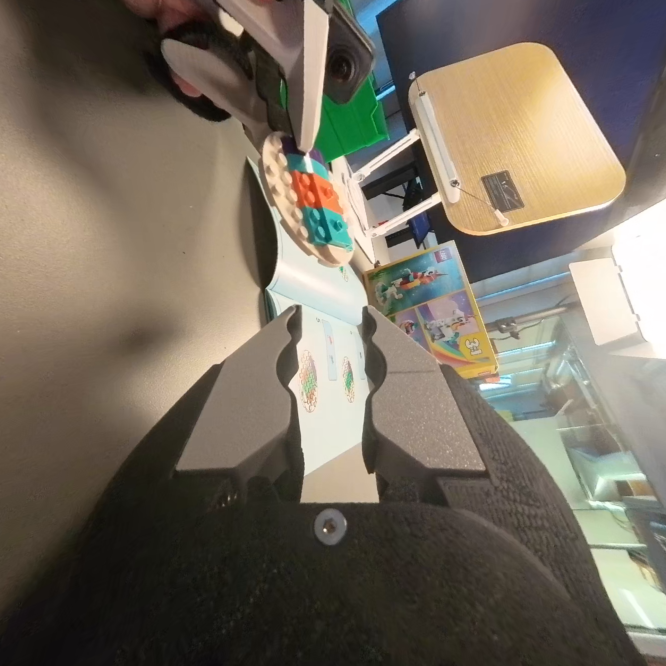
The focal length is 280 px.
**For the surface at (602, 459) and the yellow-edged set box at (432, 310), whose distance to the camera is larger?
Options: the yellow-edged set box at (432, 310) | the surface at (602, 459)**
the surface at (602, 459)

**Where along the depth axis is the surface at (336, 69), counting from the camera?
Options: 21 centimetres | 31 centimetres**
21 centimetres

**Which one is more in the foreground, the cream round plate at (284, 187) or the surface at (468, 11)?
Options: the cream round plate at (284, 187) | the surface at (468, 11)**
the cream round plate at (284, 187)

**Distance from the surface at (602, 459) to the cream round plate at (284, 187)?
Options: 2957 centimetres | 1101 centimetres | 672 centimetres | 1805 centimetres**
672 centimetres

